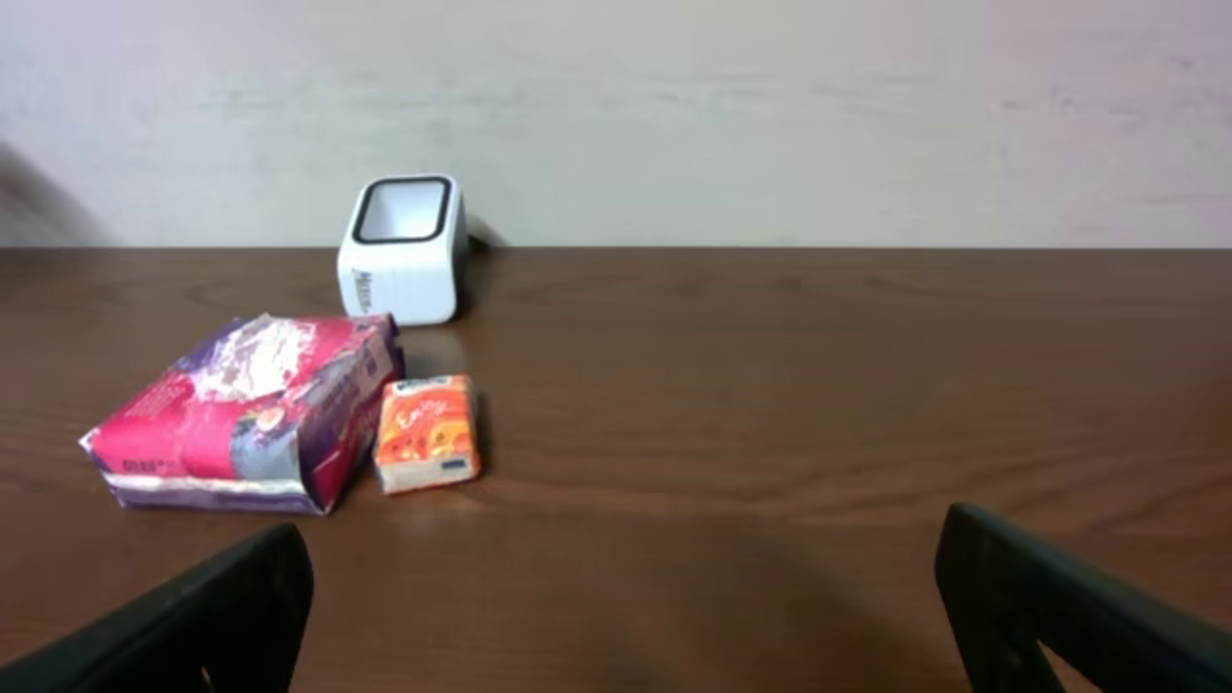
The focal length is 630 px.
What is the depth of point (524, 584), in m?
0.286
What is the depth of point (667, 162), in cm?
56.4
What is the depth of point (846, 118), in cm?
53.1
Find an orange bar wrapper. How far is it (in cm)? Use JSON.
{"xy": [426, 455], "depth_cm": 32.2}
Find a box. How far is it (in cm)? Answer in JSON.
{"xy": [241, 436], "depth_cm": 29.8}
